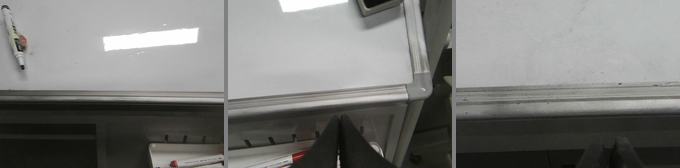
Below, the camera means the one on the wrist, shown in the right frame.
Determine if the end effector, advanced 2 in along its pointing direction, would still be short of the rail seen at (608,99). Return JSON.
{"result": true}

